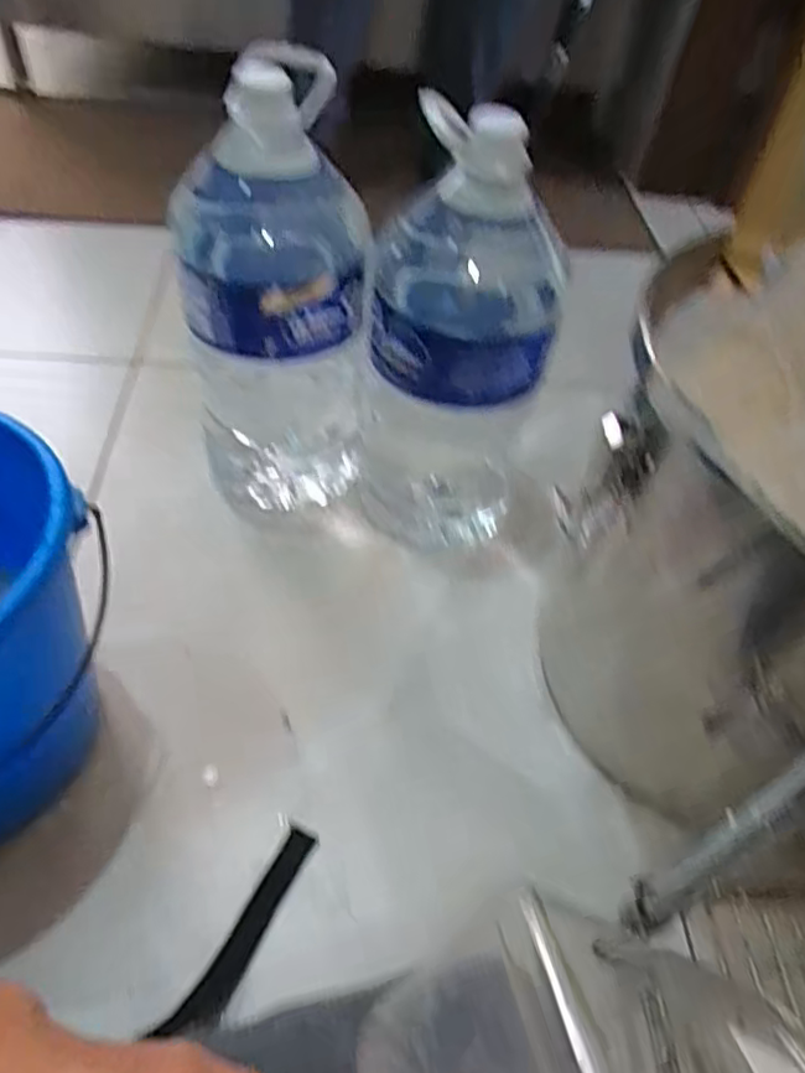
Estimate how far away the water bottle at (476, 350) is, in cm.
67.4
